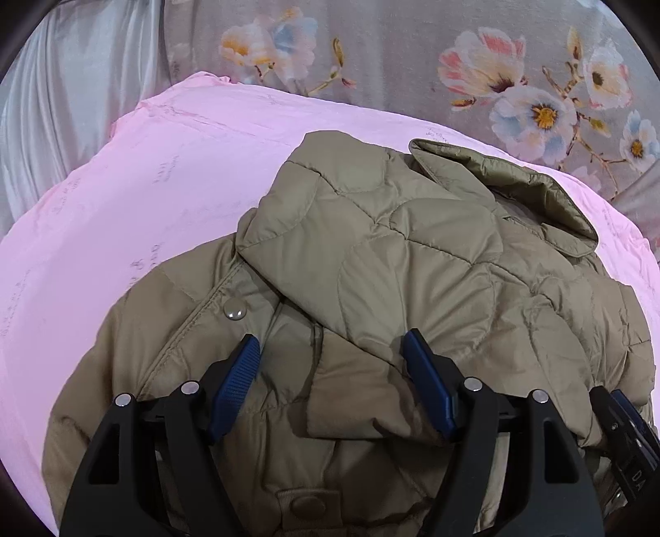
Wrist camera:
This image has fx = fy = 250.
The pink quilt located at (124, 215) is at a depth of 20 cm.
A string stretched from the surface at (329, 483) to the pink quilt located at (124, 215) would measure 29 cm.
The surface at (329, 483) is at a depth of 8 cm.
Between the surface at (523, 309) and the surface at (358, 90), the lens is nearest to the surface at (523, 309).
